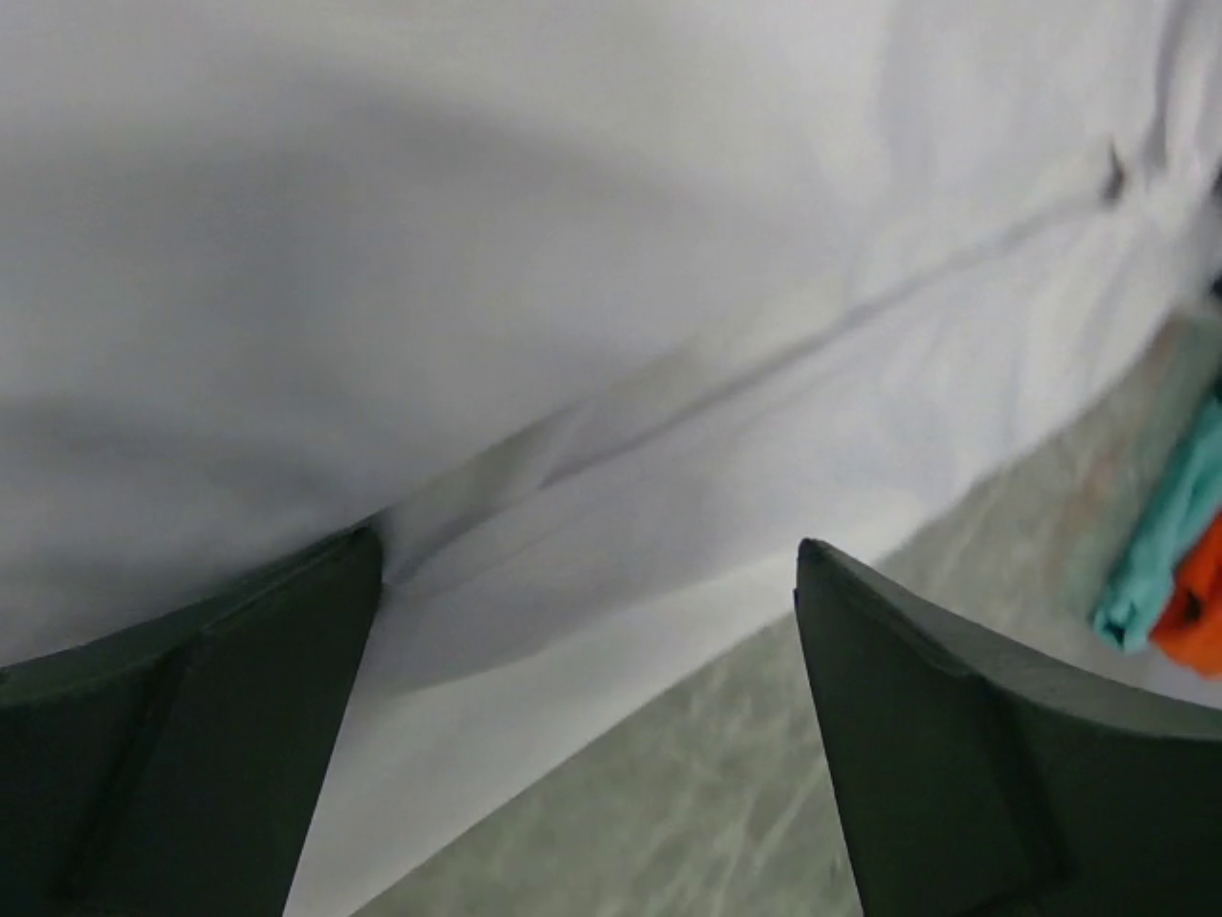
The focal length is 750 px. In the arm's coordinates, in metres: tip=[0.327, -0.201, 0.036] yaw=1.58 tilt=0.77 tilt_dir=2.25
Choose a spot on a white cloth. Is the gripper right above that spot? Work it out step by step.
White cloth: pixel (638, 295)
Spot straight below the gripper: (512, 501)
Offset right in the picture ≈ 0.033 m
Offset up in the picture ≈ 0.042 m
Picture right, in the arm's axes = (cos(yaw), sin(yaw)) = (cos(1.58), sin(1.58)) = (-0.009, 1.000)
Picture up, in the arm's axes = (-sin(yaw), cos(yaw)) = (-1.000, -0.009)
Move = offset right × picture right + offset up × picture up = 0.033 × (-0.009, 1.000) + 0.042 × (-1.000, -0.009) = (-0.042, 0.033) m
Target = tip + move = (0.327, -0.201) + (-0.042, 0.033) = (0.285, -0.168) m
Length of the move = √((-0.042)² + 0.033²) = 0.053 m
Lined up (within 0.02 m)? 0.053 ≥ 0.02, so no
